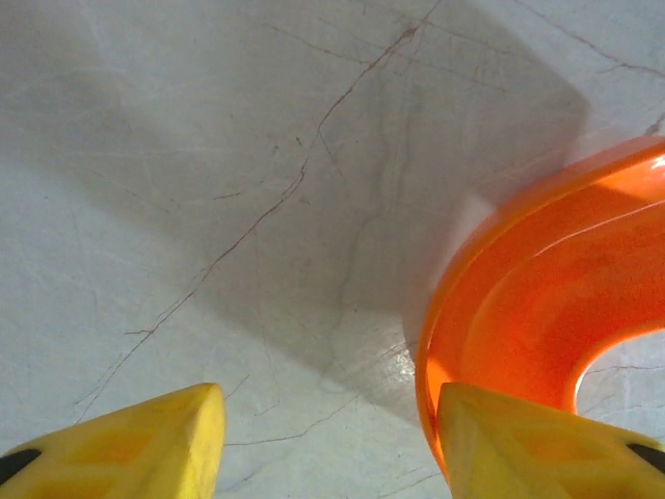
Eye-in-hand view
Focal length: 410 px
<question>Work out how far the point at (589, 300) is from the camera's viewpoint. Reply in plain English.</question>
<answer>9 cm, roughly.</answer>
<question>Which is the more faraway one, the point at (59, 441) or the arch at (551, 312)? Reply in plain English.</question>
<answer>Looks like the arch at (551, 312).</answer>
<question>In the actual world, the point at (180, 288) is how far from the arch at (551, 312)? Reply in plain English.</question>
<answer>I get 9 cm.</answer>
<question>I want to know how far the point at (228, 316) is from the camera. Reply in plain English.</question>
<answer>11 cm from the camera.</answer>
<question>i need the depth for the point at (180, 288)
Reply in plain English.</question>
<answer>Roughly 10 cm from the viewpoint.</answer>
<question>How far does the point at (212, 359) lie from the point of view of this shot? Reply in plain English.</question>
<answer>It's about 11 cm away.</answer>
